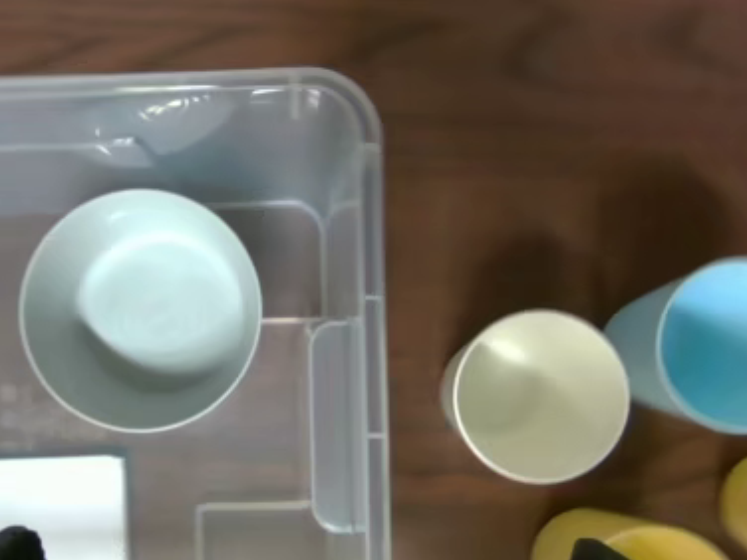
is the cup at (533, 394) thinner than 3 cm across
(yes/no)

No

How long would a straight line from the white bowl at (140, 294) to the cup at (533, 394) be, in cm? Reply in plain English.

As the crow flies, the white bowl at (140, 294) to the cup at (533, 394) is 22 cm.

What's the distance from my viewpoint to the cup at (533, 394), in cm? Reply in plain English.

The range from the camera to the cup at (533, 394) is 33 cm.

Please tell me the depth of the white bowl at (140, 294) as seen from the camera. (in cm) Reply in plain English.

The white bowl at (140, 294) lies at roughly 36 cm from the camera.

